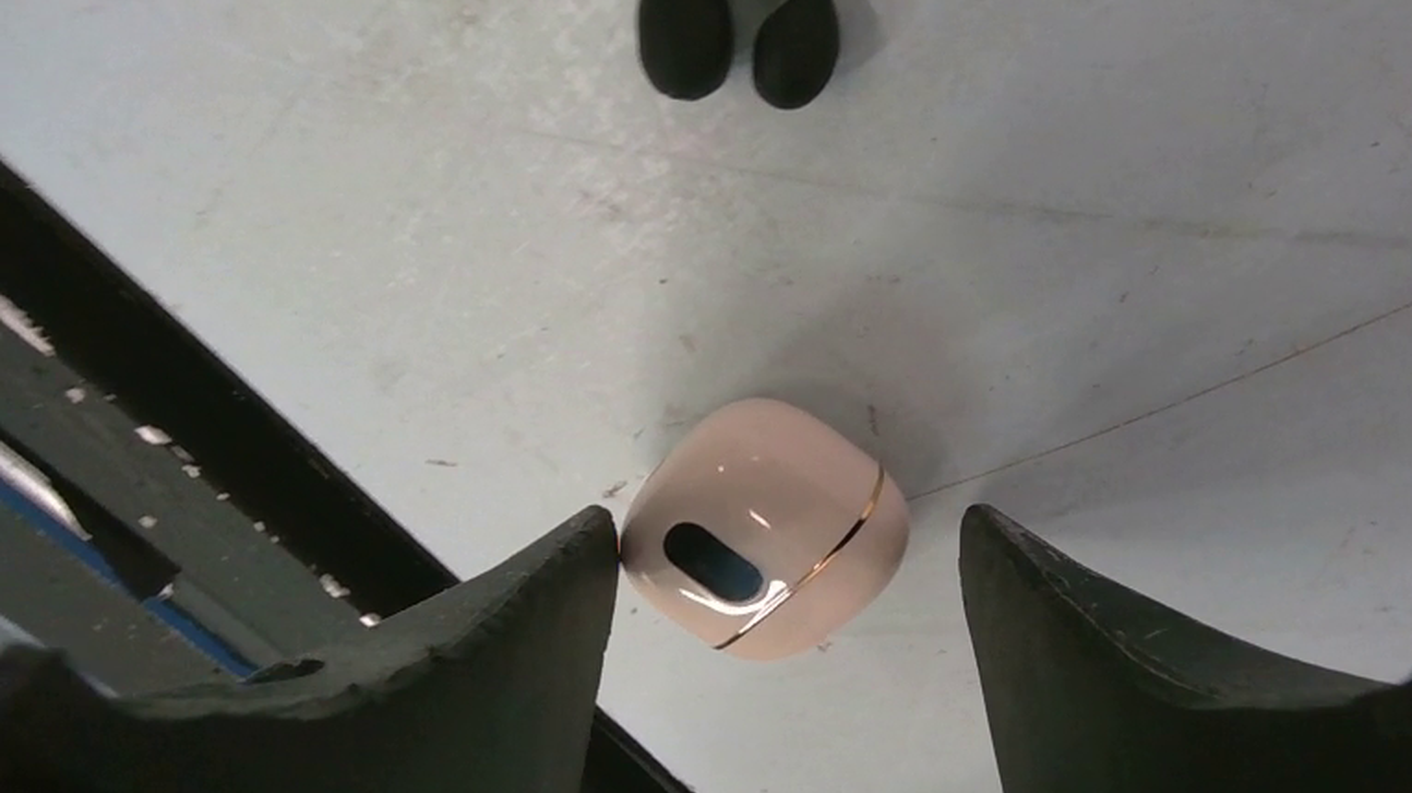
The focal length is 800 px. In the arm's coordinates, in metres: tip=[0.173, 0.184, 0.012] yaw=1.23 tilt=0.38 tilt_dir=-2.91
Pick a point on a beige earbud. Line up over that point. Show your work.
Beige earbud: at (763, 543)
Spot straight below the gripper: (785, 520)
Error right in the picture ~ 0.000 m
Error up in the picture ~ 0.009 m (as if seen from straight overhead; perspective puts the point's pixel below the landing spot)
Picture right, in the arm's axes = (cos(yaw), sin(yaw)) = (cos(1.23), sin(1.23)) = (0.334, 0.942)
Picture up, in the arm's axes = (-sin(yaw), cos(yaw)) = (-0.942, 0.334)
Move = error right * picture right + error up * picture up = 0.000 * (0.334, 0.942) + 0.009 * (-0.942, 0.334) = (-0.008, 0.003) m
Goal = tip + move = (0.173, 0.184) + (-0.008, 0.003) = (0.165, 0.187) m
Length of the move = sqrt((-0.008)**2 + 0.003**2) = 0.009 m
Lined up to begin with (within 0.02 m)? 0.009 < 0.02, so yes
